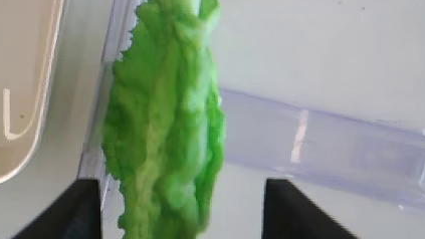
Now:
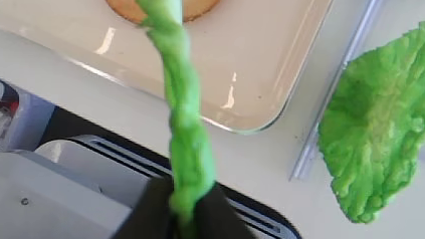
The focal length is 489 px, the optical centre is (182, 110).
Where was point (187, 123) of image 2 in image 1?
moved
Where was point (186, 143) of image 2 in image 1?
moved
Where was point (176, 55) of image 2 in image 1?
moved
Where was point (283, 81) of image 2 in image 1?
[45, 90]
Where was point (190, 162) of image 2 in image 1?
moved
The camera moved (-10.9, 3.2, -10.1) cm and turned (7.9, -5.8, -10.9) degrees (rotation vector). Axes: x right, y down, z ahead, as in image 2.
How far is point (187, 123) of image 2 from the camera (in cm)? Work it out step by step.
Match in image 1: it moved, so can't triangulate
Depth by eye ≈ 10.1 cm
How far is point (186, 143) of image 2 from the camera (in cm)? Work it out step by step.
Match in image 1: it moved, so can't triangulate
Depth by eye ≈ 10.2 cm
